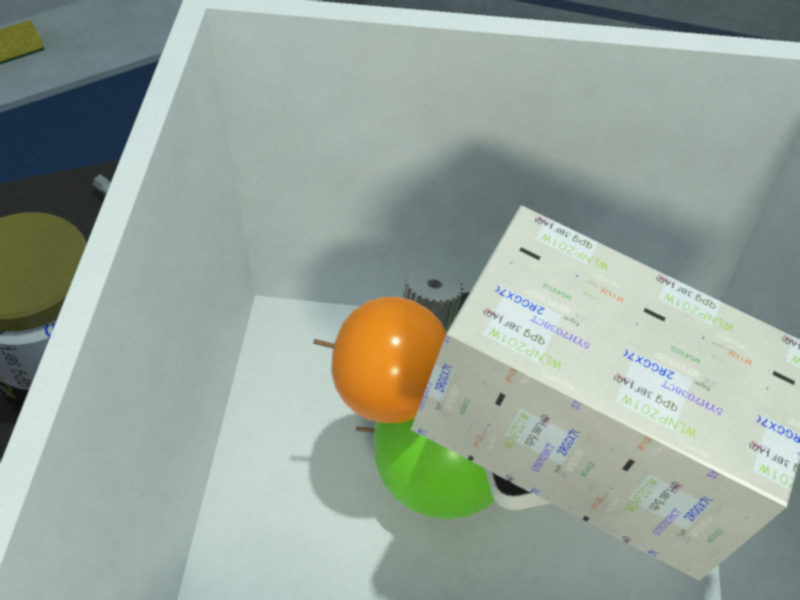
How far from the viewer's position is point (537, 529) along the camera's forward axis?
21.30 inches

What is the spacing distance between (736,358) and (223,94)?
10.84 inches

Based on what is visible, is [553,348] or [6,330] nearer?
[553,348]

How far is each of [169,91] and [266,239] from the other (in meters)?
0.171

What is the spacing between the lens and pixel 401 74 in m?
0.475

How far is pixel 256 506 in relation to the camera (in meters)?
0.547

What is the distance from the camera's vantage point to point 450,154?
1.684ft

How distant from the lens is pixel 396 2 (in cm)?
168.9

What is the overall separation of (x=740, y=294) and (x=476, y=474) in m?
0.178

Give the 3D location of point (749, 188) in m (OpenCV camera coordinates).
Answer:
(0.176, -0.056, 0.508)

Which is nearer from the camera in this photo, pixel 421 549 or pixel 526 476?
pixel 526 476

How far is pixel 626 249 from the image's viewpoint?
556 millimetres

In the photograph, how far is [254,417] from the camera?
58.0 centimetres

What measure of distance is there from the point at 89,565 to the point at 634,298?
227 millimetres

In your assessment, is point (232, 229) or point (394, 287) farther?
point (394, 287)

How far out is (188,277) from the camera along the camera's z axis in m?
0.474

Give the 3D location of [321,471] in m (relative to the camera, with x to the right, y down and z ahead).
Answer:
(-0.043, 0.095, 0.560)
